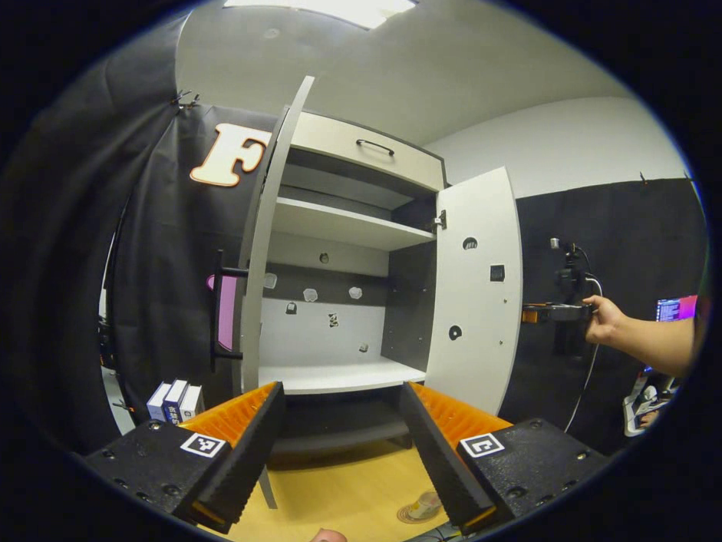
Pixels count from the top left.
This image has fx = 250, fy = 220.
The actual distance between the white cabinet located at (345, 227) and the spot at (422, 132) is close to 200.9 centimeters.
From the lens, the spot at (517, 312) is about 41.7 centimeters away.
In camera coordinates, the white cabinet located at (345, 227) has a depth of 65.8 centimeters.
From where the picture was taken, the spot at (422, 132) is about 196.6 centimeters away.
